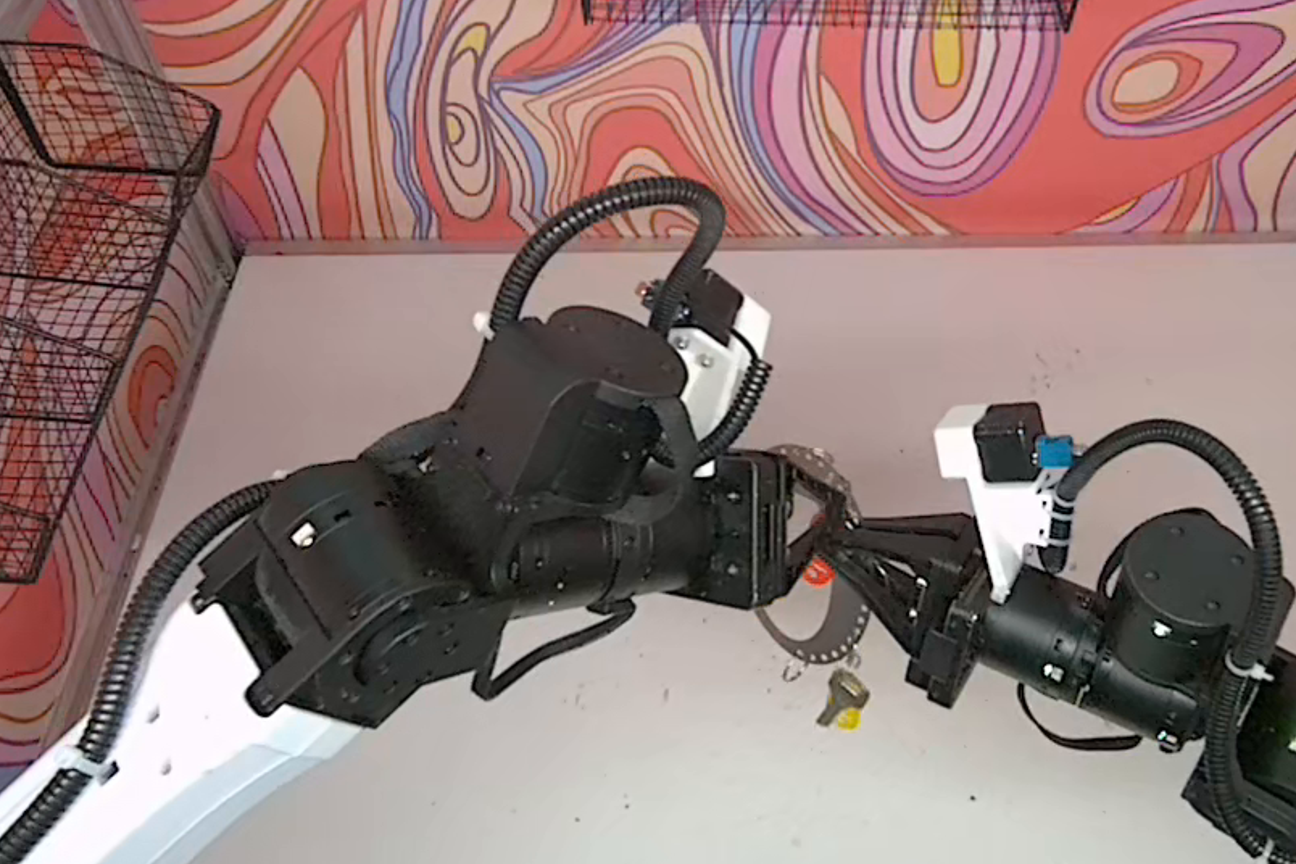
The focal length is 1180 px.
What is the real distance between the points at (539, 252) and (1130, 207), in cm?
99.0
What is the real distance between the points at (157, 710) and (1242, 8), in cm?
103.8
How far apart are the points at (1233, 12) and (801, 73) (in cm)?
39.9
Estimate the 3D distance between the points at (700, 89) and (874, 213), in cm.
24.2
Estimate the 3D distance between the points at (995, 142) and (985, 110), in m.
0.041
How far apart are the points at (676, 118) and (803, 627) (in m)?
0.640
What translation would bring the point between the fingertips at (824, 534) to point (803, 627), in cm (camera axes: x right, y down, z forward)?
-1.0, 5.7, 2.5
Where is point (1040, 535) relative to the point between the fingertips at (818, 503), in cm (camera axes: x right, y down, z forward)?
10.8, 1.3, -2.5
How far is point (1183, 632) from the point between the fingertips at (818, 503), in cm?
18.8
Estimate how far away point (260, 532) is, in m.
0.409
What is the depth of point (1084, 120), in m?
1.189
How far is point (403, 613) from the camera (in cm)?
39.2
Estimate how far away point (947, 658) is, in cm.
57.0
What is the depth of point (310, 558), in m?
0.400
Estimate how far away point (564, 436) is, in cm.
41.9
